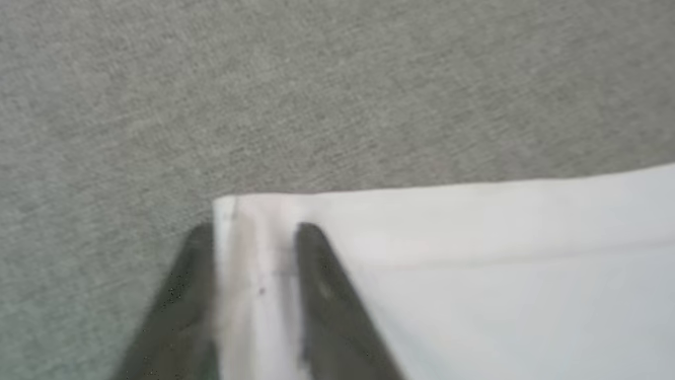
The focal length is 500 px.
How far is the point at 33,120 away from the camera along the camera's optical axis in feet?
0.318

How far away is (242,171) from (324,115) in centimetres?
2.4

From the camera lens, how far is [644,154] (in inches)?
5.22

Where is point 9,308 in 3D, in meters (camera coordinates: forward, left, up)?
(0.083, 0.061, -0.022)

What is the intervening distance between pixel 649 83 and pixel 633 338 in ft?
0.226

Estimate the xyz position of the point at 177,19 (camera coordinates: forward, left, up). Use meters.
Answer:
(0.114, 0.038, 0.041)

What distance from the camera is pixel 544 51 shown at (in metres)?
0.137

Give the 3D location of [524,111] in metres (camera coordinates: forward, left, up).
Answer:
(0.128, -0.044, 0.019)

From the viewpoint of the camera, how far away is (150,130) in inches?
4.03

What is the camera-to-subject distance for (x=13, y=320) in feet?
0.272

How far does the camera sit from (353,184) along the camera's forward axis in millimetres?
110

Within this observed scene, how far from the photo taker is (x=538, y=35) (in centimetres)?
13.8

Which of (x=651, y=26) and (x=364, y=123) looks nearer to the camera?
(x=364, y=123)

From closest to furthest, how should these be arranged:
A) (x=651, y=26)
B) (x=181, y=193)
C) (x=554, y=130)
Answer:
(x=181, y=193)
(x=554, y=130)
(x=651, y=26)

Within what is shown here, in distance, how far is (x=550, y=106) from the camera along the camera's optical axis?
0.130 meters

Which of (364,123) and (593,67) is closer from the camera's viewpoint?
(364,123)

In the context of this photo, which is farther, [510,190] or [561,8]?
[561,8]

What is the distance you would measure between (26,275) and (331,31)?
88mm

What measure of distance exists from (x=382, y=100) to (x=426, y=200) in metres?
0.026

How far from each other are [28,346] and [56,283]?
0.041ft

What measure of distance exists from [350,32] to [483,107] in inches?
1.45

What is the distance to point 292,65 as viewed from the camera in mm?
117

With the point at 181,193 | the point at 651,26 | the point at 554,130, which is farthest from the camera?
the point at 651,26
